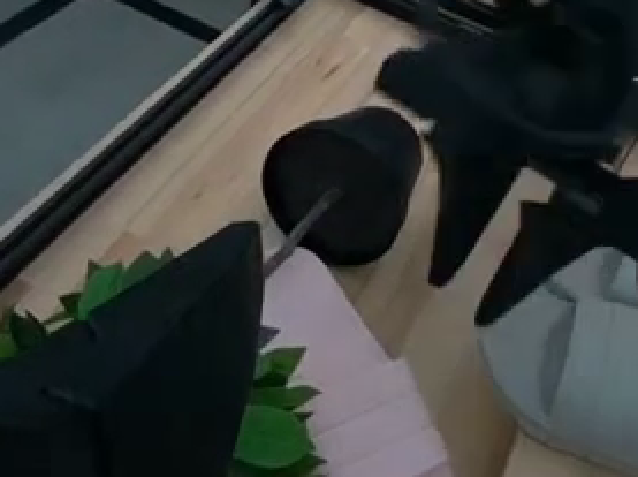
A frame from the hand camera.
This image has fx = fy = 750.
distance from camera to the green plant at pixel (268, 464) (inches): 13
the black pot at pixel (353, 153) - width (inches): 5
lens-to-black pot at pixel (353, 153) distance (inches): 22
